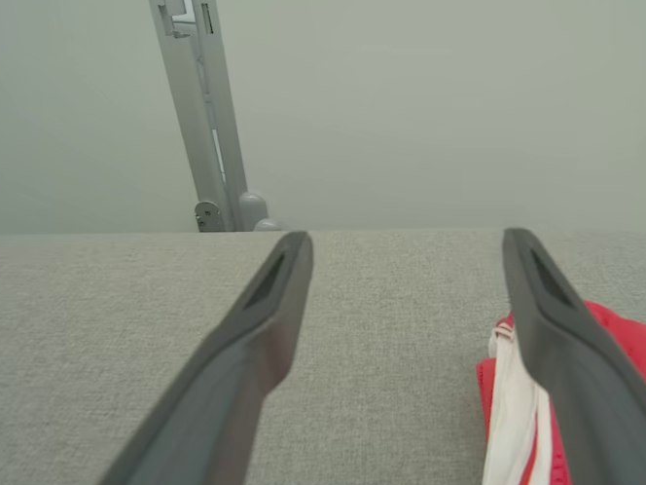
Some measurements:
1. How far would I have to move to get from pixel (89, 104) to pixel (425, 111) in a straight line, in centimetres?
Around 36.9 cm.
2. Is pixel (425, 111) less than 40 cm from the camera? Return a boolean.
False
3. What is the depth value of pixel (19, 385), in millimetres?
Around 275 mm.
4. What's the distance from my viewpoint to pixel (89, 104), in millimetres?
Around 547 mm.
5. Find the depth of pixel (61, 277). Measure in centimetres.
Around 35.1 cm.
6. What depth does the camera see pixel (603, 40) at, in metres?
Around 0.440 m.
